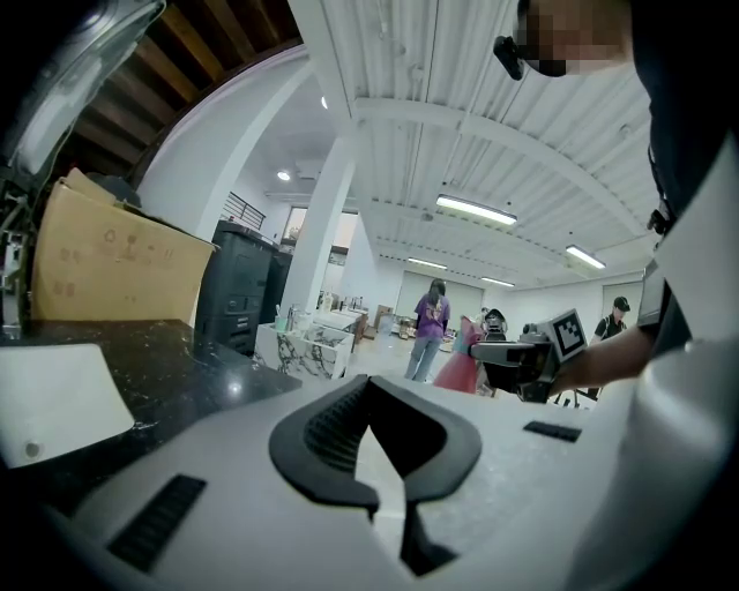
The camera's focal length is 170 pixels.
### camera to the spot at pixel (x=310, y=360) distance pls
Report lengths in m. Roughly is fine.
Around 0.8 m.

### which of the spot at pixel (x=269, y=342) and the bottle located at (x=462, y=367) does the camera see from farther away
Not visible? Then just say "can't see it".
That's the spot at pixel (x=269, y=342).

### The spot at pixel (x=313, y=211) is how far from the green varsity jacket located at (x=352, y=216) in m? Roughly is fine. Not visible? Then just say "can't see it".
can't see it

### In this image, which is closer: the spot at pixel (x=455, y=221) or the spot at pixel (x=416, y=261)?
It looks like the spot at pixel (x=455, y=221) is nearer.

